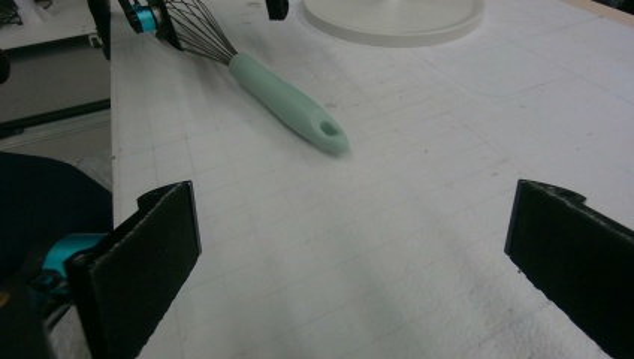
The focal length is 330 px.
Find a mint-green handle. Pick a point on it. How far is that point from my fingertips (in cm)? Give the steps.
Where the fingertips would meet: pixel (342, 198), depth ~ 11.2 cm
Mint-green handle: pixel (292, 105), depth ~ 22.6 cm
Forward = object depth - fingertip depth = 22.6 - 11.2 = 11.4 cm
Right of the fingertips ~ -2.6 cm
Down from the fingertips ~ -5.8 cm
Straight-line distance = sqrt(forward**2 + right**2 + down**2) = sqrt(11.4**2 + (-2.6)**2 + (-5.8)**2) = 13.1 cm
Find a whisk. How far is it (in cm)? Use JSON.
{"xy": [275, 94], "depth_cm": 23.5}
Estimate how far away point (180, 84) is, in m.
0.288
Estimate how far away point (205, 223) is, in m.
0.187
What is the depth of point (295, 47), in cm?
32.8
